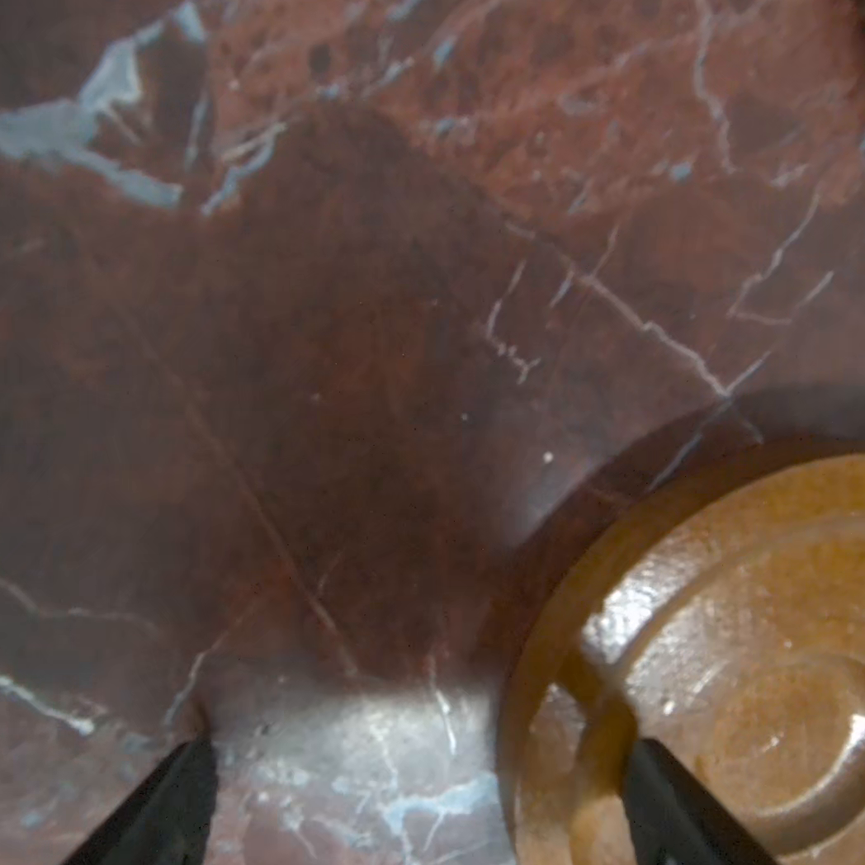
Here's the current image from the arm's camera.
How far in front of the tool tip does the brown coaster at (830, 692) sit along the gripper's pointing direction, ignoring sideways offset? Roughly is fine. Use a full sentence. Along the tool axis, the brown coaster at (830, 692) sits beyond the tool tip by 1 centimeter.
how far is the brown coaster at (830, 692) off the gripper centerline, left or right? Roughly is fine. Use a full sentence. The lateral offset of the brown coaster at (830, 692) from the gripper fingertips is 8 centimeters right.
